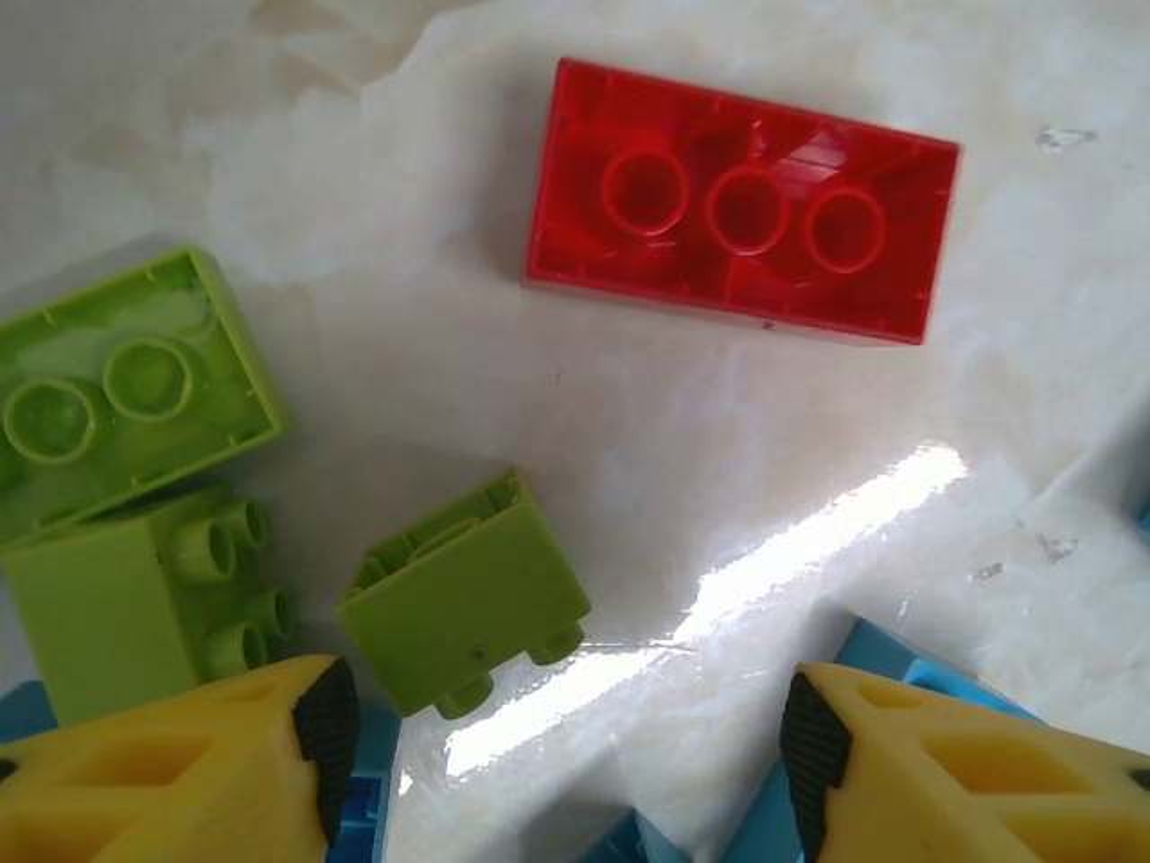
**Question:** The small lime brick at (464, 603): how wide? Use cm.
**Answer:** 3.1 cm

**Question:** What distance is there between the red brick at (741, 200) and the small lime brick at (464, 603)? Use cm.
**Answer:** 7.4 cm

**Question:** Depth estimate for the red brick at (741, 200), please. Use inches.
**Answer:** 4.4 in

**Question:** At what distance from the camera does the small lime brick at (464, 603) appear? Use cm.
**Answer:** 9.8 cm

